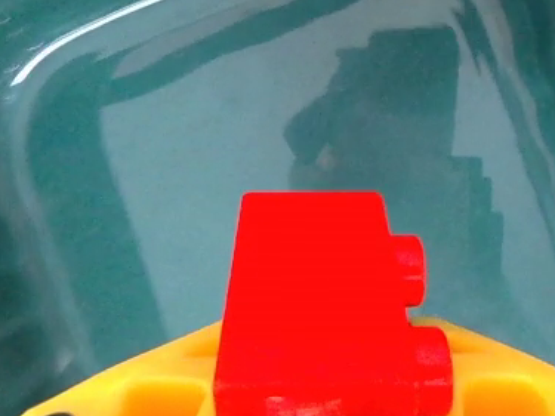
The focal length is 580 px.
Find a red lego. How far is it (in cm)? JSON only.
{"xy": [326, 379], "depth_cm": 5.4}
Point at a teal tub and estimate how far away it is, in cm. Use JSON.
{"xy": [148, 2], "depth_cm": 14.0}
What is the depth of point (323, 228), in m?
0.07
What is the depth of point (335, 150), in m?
0.14
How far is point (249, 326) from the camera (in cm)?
6.0
